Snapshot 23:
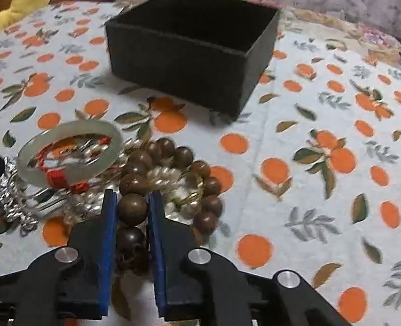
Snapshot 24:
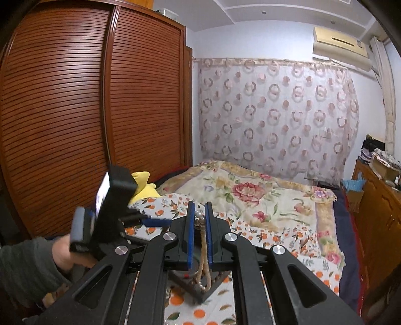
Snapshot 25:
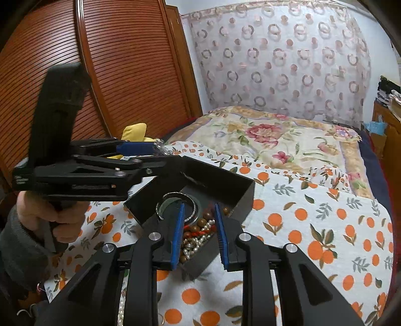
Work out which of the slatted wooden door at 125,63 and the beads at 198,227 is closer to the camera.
The beads.
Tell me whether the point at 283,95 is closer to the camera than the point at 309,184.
Nope.
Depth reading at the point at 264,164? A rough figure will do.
0.69m.
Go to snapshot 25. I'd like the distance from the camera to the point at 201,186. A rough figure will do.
0.26m.
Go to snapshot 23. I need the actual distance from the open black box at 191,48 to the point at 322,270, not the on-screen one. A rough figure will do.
0.17m.
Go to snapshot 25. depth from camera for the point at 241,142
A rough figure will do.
0.90m.
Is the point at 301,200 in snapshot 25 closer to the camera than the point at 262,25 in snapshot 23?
Yep.
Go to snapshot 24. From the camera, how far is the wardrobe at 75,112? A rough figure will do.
0.58m.
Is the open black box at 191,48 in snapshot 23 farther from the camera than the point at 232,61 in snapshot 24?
Nope.
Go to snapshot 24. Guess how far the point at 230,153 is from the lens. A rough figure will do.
2.24m.
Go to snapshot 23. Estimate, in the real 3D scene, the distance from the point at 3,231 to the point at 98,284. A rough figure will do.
0.12m.
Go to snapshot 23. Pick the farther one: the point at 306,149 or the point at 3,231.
The point at 306,149.
